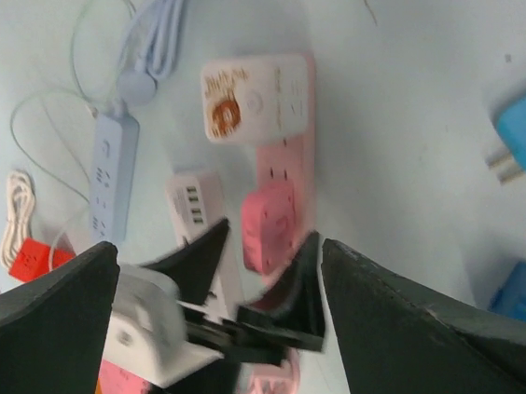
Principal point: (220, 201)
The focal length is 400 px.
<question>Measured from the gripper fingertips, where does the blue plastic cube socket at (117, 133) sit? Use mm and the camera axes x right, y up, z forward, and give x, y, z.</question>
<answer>(-112, 90, 286)</answer>
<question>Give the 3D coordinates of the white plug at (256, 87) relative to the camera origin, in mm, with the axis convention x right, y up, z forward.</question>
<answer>(23, 72, 252)</answer>
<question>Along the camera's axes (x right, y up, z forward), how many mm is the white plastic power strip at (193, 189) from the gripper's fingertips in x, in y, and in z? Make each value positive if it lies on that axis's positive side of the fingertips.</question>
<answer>(-25, 28, 237)</answer>
